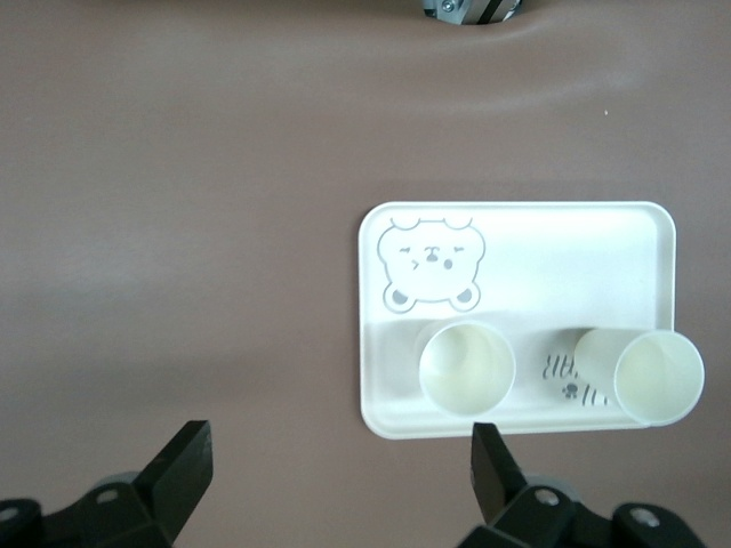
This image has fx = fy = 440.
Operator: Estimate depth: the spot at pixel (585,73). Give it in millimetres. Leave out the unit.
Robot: 426
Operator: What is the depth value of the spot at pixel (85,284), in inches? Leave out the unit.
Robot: 15.9
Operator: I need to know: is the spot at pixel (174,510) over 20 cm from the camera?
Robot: no
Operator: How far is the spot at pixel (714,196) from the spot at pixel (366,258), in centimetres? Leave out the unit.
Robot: 35.5
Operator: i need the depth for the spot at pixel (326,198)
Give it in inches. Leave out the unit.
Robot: 16.3
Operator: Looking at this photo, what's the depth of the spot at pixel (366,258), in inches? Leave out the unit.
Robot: 16.4
